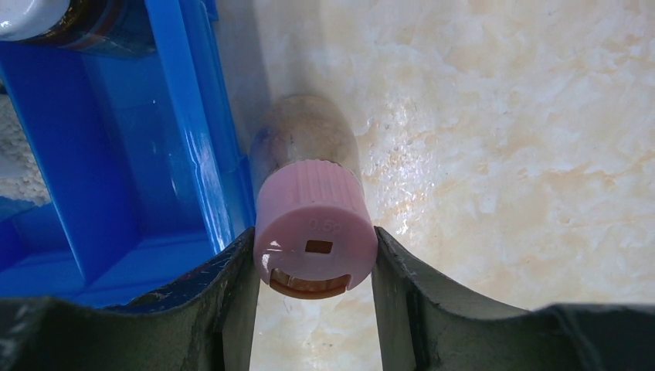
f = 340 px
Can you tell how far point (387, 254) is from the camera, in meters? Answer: It's 0.109 meters away.
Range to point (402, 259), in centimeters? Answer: Point (402, 259) sits about 10.4 centimeters away.
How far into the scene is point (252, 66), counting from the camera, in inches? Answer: Maybe 8.2 inches.
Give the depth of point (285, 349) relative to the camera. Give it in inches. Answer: It's 10.6 inches away.
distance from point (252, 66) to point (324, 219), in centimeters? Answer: It comes to 13.5 centimeters.
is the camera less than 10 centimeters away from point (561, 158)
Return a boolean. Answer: False
